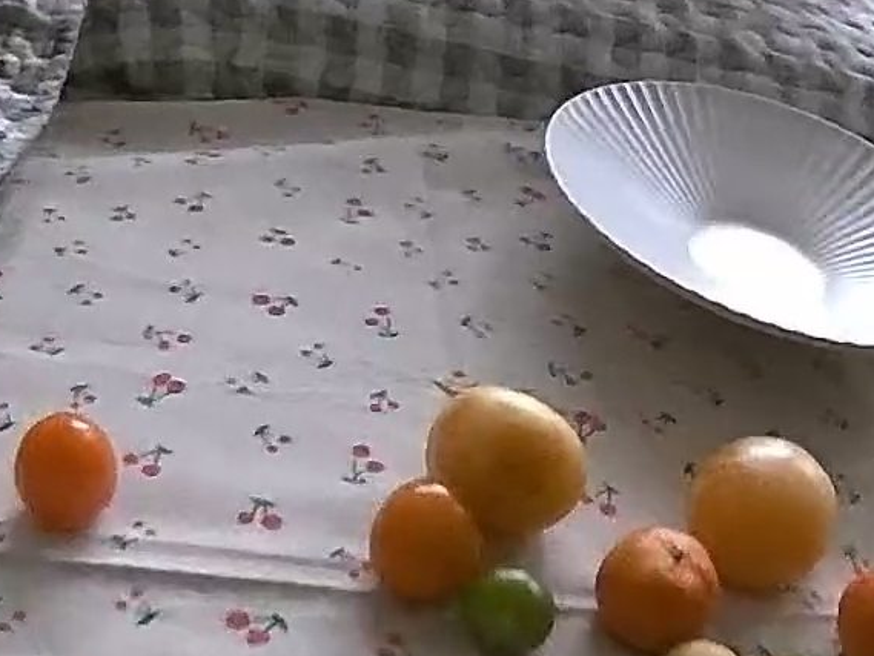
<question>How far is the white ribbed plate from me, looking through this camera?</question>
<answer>518mm</answer>
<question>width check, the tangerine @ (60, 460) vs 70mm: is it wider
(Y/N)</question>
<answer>N</answer>
